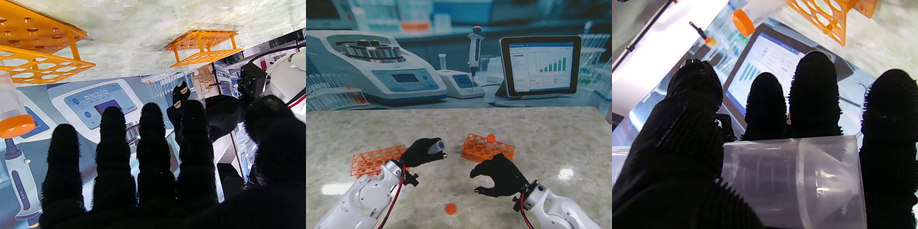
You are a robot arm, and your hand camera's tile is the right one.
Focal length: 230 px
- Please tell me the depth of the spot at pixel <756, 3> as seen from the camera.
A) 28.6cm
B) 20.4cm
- A
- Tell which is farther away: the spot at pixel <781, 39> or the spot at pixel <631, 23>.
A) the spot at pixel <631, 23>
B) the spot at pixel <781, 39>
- A
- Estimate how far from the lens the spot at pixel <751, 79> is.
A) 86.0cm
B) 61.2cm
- A
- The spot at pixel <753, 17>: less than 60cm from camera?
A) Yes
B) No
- A
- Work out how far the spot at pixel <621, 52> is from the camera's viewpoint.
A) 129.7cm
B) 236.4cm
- A
